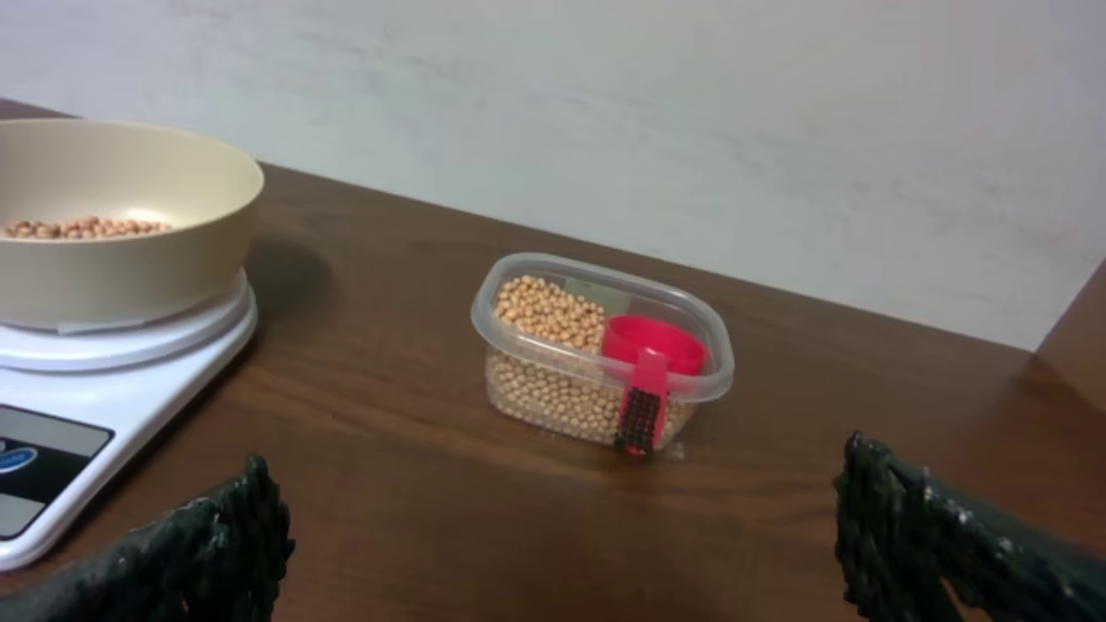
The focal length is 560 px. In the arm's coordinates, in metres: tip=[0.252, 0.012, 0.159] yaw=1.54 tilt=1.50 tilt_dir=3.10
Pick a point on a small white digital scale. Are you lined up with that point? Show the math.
Small white digital scale: at (97, 387)
Where the gripper would land if lowered vertically: below the picture
Offset right in the picture ≈ -0.201 m
Offset up in the picture ≈ 0.153 m
Picture right, in the arm's axes = (cos(yaw), sin(yaw)) = (cos(1.54), sin(1.54)) = (0.031, 1.000)
Picture up, in the arm's axes = (-sin(yaw), cos(yaw)) = (-1.000, 0.031)
Move = offset right * picture right + offset up * picture up = -0.201 * (0.031, 1.000) + 0.153 * (-1.000, 0.031) = (-0.159, -0.196) m
Target = tip + move = (0.252, 0.012) + (-0.159, -0.196) = (0.093, -0.184) m
Length of the move = sqrt((-0.159)^2 + (-0.196)^2) = 0.252 m
Lined up (within 0.02 m)? 0.252 >= 0.02, so no
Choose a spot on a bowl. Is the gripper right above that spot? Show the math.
Bowl: at (101, 170)
Where the gripper would land if lowered vertically: below the picture
Offset right in the picture ≈ -0.278 m
Offset up in the picture ≈ 0.282 m
Picture right, in the arm's axes = (cos(yaw), sin(yaw)) = (cos(1.54), sin(1.54)) = (0.031, 1.000)
Picture up, in the arm's axes = (-sin(yaw), cos(yaw)) = (-1.000, 0.031)
Move = offset right * picture right + offset up * picture up = -0.278 * (0.031, 1.000) + 0.282 * (-1.000, 0.031) = (-0.291, -0.269) m
Target = tip + move = (0.252, 0.012) + (-0.291, -0.269) = (-0.039, -0.257) m
Length of the move = sqrt((-0.291)^2 + (-0.269)^2) = 0.396 m
Lined up (within 0.02 m)? 0.396 >= 0.02, so no
